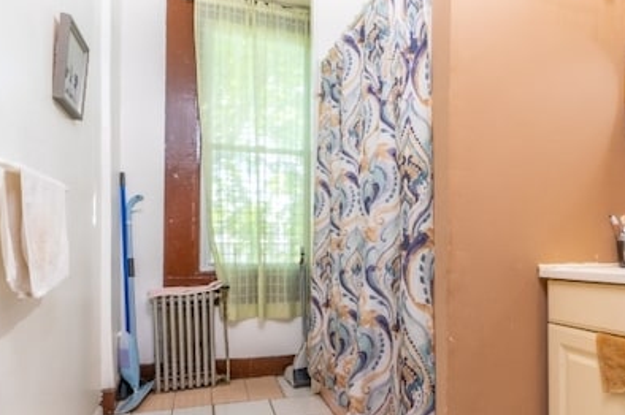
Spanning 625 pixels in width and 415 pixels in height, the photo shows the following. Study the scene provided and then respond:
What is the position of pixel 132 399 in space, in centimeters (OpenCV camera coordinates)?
(-96, 106, 268)

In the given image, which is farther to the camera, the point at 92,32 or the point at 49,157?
the point at 92,32

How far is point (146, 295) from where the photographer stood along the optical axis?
308cm

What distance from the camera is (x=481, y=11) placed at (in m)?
1.39

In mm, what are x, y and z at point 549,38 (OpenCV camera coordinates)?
(774, -550, 1460)

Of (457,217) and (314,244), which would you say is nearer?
(457,217)

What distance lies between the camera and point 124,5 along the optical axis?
318 cm

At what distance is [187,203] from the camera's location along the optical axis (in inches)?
124

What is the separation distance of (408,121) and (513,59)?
1.23 feet

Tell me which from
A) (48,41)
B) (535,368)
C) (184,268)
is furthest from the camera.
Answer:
(184,268)

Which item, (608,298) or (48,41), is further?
(48,41)

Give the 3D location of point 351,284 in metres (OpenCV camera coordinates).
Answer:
(0.18, 0.35, 2.09)

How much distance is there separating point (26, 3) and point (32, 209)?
0.67m

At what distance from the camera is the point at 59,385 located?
5.91 feet

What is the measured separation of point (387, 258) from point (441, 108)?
58cm

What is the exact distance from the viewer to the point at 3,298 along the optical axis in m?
1.35

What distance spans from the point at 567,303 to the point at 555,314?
0.06 meters

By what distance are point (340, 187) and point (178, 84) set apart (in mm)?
1495

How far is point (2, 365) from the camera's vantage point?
1.31 m

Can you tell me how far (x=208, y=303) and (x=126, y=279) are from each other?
1.59 ft

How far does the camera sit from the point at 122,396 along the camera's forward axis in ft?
9.07

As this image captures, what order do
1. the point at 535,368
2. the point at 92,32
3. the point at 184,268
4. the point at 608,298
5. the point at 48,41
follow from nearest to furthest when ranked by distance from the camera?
the point at 608,298
the point at 535,368
the point at 48,41
the point at 92,32
the point at 184,268

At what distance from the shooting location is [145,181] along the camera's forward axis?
3.14 meters
